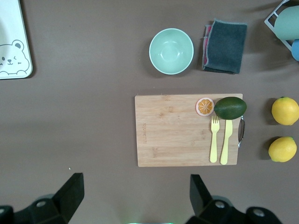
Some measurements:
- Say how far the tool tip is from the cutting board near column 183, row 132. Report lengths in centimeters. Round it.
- Estimated at 42 centimeters.
